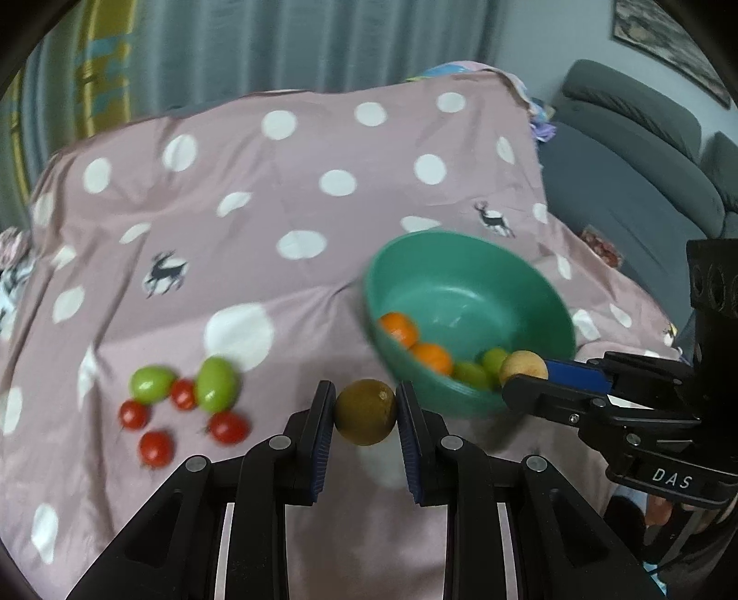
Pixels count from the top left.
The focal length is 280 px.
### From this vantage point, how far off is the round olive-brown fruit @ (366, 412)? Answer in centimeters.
Around 10.4 centimeters

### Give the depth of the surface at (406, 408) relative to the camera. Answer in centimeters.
Around 9.9 centimeters

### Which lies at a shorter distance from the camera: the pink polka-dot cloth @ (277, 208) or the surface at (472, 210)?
The pink polka-dot cloth @ (277, 208)

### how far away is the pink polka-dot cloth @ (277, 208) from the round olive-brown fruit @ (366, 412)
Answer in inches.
Around 16.5 inches

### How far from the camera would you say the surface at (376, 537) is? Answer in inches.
Around 6.1 inches

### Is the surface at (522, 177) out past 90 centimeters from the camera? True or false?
False

